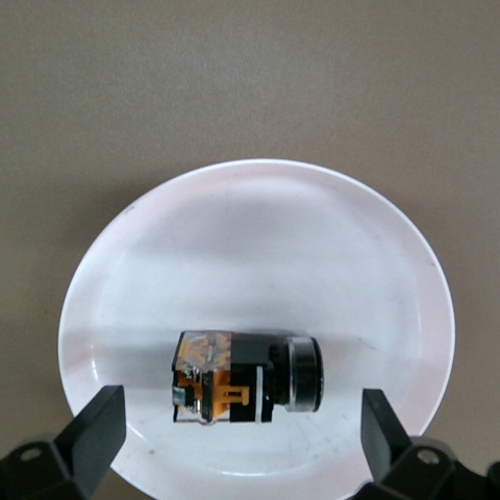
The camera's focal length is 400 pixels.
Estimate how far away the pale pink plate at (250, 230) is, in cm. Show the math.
True size: about 18.3 cm
Edge pixels: (58, 329), (454, 329)
Size in pixels = 454 - 58 = 396 px
Depth = focal length * true size / size in pixels = 400 * 18.3 / 396 = 18.5 cm
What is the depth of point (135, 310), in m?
0.194
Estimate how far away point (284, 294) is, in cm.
20.0
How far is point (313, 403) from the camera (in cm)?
18.2
